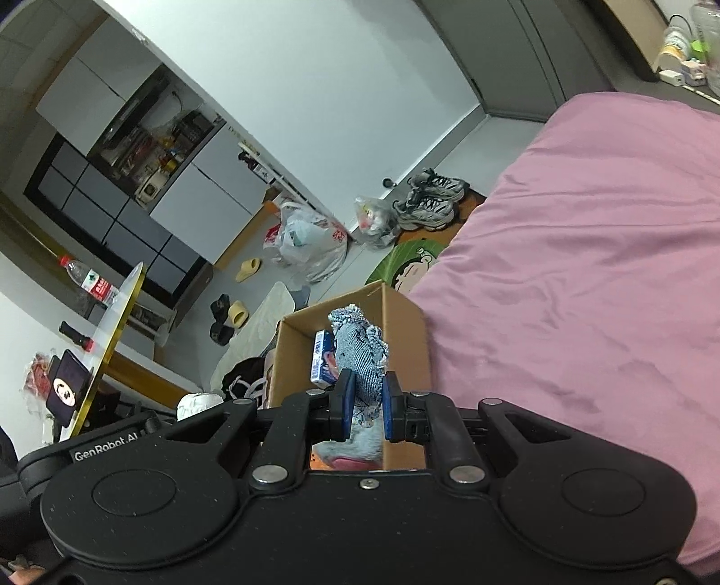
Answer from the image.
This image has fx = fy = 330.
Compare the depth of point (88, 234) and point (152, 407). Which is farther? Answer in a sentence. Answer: In terms of distance to the camera, between point (88, 234) and point (152, 407) the larger belongs to point (88, 234).
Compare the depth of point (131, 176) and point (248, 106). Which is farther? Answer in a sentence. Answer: In terms of distance to the camera, between point (131, 176) and point (248, 106) the larger belongs to point (131, 176).
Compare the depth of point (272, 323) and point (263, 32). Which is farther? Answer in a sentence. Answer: In terms of distance to the camera, between point (272, 323) and point (263, 32) the larger belongs to point (272, 323).
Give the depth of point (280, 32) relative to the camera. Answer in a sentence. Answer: The distance from the camera to point (280, 32) comes out to 878 millimeters.
